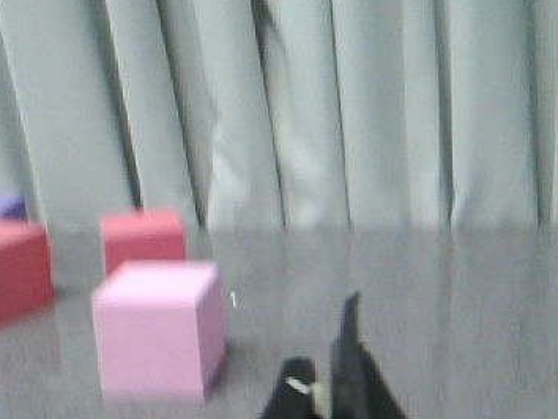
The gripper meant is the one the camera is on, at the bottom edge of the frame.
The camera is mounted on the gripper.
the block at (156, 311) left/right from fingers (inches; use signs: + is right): -3.8
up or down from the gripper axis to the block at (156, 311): down
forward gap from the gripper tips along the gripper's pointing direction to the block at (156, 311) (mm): 302
